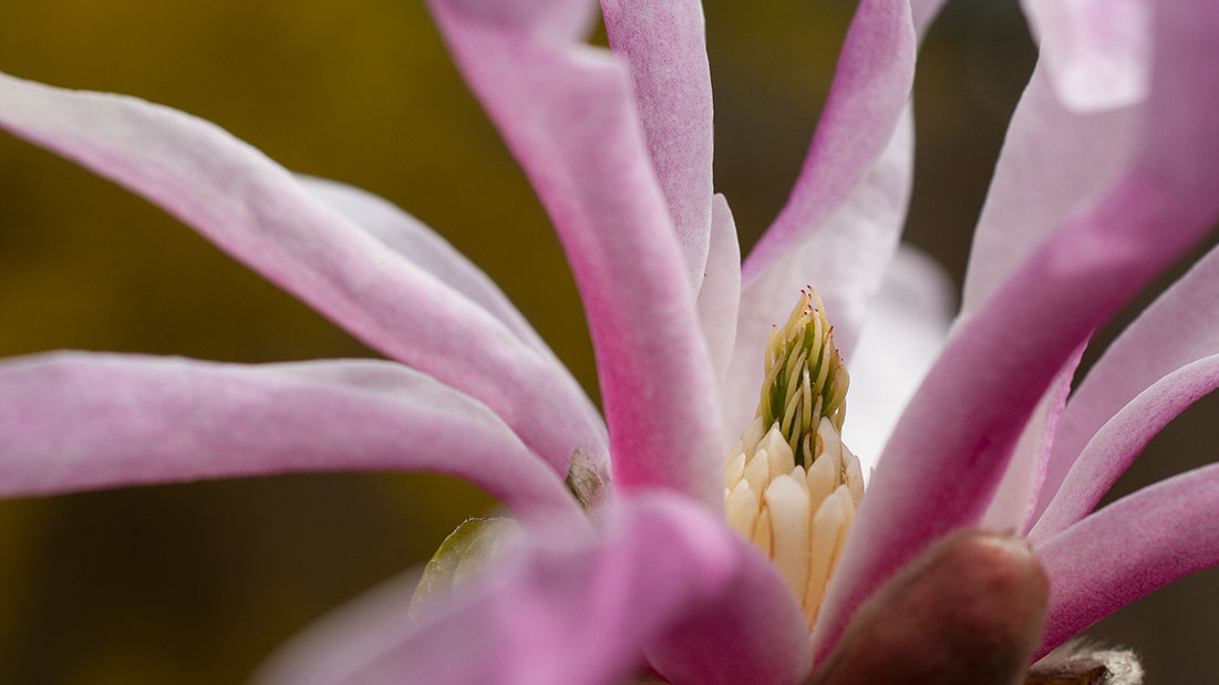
**Can you tell how far the pink petal at column 851, row 106 is from the camera?**
~128 mm

**What distance is the pale pink petal at column 826, row 272 from the camera at?**
~143 mm

**What's the range from the camera to pixel column 499, row 394?**
~114 mm

**How far away does pixel column 621, row 559 sit from the point where this was shot?**
~86 mm

